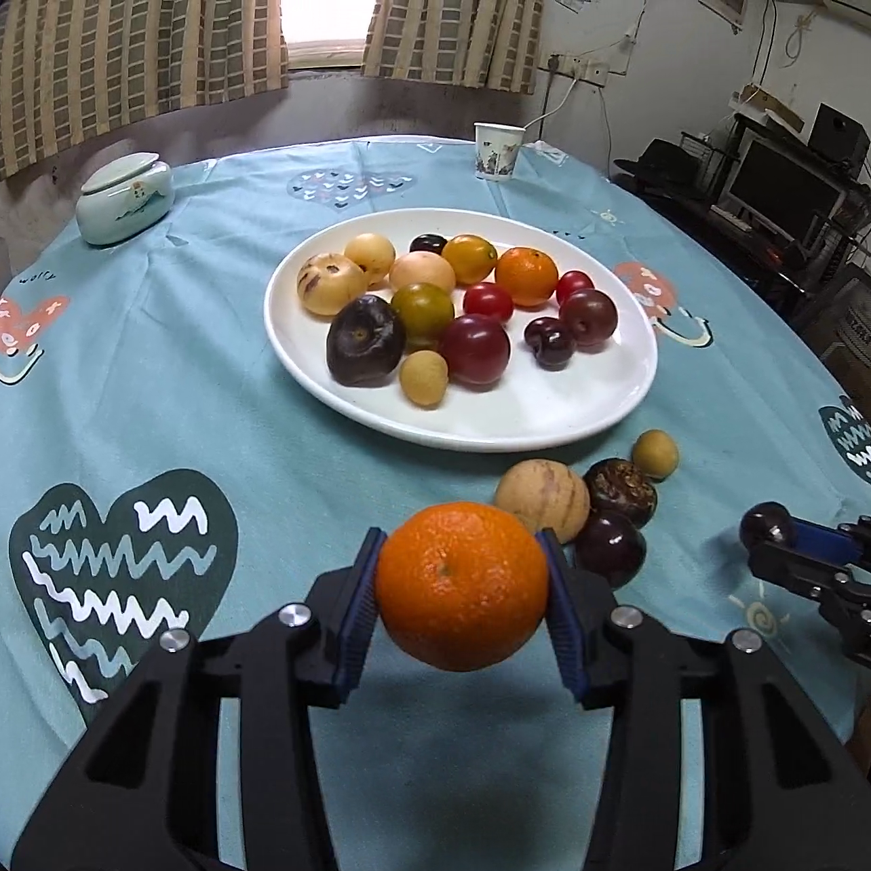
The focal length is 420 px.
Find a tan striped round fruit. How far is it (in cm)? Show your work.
Location: (544, 494)
Edge pixels: (508, 470), (583, 523)
Span in pixels = sqrt((583 - 508)**2 + (523 - 470)**2) = 92 px
Real span ~ 3.9 cm
Distance from the camera = focal length * real span / span in pixels = 420 * 3.9 / 92 = 17.8 cm
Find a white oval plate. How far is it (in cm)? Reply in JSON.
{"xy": [536, 408], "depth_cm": 23.4}
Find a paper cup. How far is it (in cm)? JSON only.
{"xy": [498, 145], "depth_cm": 47.3}
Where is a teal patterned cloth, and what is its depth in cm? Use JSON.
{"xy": [125, 473], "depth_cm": 17.0}
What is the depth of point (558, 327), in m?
0.248
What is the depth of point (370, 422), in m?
0.178
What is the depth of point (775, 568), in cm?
14.1
